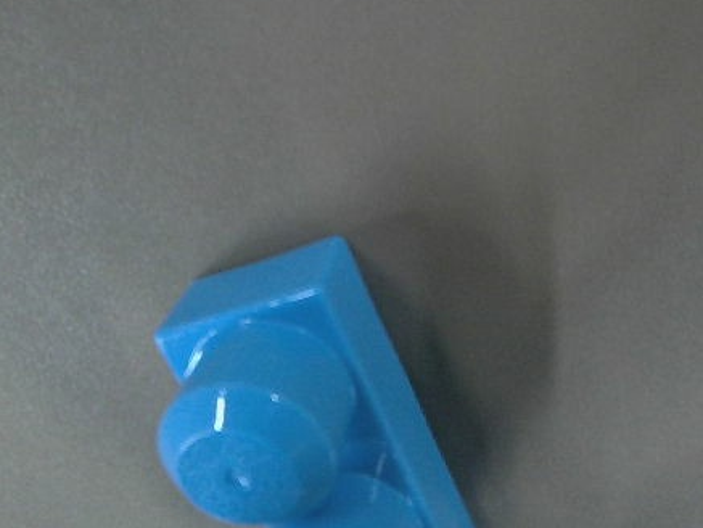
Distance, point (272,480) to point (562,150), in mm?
74
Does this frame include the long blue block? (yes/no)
Yes.
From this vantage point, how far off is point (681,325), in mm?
145
